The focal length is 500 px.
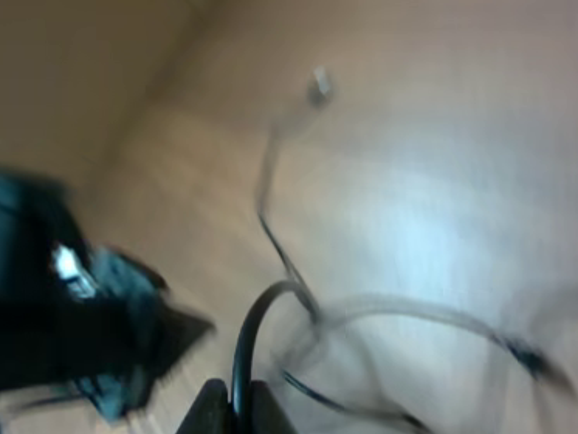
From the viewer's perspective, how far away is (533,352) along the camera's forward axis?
323mm

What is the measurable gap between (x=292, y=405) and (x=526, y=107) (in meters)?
0.29

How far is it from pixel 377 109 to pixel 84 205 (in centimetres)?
50.4

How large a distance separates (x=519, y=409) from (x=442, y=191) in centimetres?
16.4

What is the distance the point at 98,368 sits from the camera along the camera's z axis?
0.29m

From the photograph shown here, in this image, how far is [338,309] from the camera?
0.42m

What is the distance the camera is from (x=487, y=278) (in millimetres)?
357

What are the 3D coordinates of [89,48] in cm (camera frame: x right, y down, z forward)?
(-29.3, -24.7, 71.0)

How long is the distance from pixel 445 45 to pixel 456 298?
9.06 inches

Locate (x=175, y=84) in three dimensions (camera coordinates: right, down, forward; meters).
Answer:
(-0.169, -0.198, 0.737)

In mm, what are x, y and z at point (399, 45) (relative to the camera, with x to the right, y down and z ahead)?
(104, -164, 494)

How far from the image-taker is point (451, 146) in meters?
0.41

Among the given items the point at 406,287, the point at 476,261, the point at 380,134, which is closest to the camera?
the point at 476,261

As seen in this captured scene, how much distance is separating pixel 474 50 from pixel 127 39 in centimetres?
51.6

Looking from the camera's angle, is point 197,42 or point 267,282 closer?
point 267,282

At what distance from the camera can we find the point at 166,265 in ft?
1.90

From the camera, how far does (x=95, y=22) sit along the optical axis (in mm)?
704

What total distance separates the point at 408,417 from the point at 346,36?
38.4cm

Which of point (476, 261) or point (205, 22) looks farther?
point (205, 22)

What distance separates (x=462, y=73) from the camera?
17.21 inches

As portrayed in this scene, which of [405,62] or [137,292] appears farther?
[405,62]

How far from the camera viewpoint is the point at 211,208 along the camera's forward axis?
56.8cm

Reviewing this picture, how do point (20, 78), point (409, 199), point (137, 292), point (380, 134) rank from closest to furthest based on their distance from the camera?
1. point (137, 292)
2. point (409, 199)
3. point (380, 134)
4. point (20, 78)
